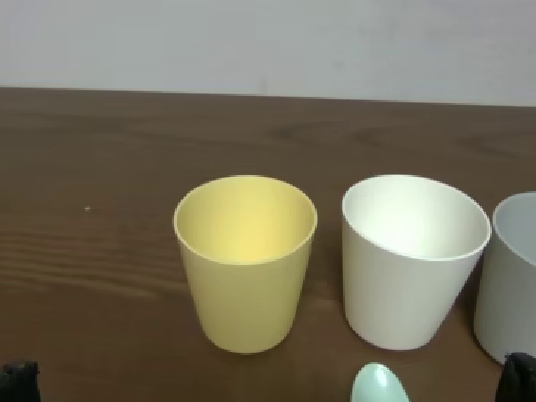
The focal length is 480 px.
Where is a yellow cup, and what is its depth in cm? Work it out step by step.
Location: (245, 217)
Edge pixels: (216, 345), (255, 175)
Apparent size = √((255 - 216)² + (345 - 175)²) = 174 px
True size ≈ 10.2 cm
Depth = focal length × true size / apparent size = 480 × 10.2 / 174 = 28.1 cm
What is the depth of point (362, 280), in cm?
25.7
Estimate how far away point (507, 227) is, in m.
0.270
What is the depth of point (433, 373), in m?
0.271
